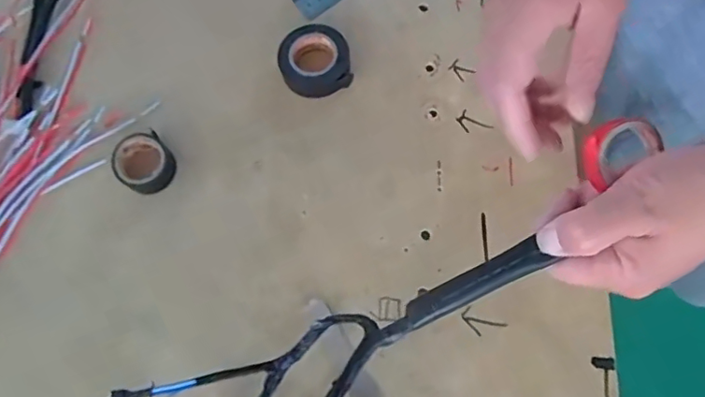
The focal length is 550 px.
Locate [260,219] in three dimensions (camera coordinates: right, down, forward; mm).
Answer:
(-67, 15, 398)

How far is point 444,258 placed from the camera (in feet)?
1.262

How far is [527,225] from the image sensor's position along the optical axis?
384 mm

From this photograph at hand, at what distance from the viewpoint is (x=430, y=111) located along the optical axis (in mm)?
419

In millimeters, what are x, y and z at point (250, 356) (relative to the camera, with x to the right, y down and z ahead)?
(-69, 106, 367)

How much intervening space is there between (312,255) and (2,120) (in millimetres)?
265

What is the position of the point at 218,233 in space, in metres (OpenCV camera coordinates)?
(-0.098, 0.026, 0.399)

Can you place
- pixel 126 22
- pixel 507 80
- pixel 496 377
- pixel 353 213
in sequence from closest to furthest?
pixel 507 80 < pixel 496 377 < pixel 353 213 < pixel 126 22

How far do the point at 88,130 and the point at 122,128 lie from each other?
2.8 centimetres

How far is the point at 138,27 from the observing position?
0.454m

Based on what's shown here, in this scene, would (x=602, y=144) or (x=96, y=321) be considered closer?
(x=602, y=144)

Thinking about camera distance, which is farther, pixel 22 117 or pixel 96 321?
pixel 22 117

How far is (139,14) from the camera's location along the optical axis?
45.7 cm

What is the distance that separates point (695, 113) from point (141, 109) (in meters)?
0.436

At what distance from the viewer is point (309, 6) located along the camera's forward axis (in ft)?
1.474

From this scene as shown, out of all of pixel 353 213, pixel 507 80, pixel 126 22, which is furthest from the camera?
pixel 126 22

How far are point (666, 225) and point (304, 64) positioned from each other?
294mm

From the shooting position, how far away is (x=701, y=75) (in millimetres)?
411

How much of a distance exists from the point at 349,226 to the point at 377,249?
0.027 metres

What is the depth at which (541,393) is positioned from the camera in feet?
1.176

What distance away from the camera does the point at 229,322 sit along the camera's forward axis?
1.241 ft

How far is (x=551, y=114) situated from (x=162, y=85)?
0.299 m

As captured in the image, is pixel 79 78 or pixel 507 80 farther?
pixel 79 78
